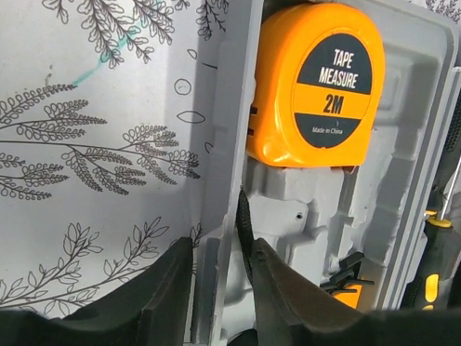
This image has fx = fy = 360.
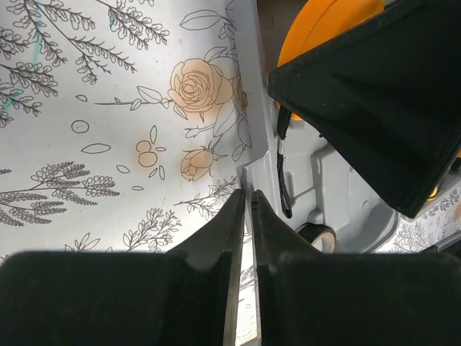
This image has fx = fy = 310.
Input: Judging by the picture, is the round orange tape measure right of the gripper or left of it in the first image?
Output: right
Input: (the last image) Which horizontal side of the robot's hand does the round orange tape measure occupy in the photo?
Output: right
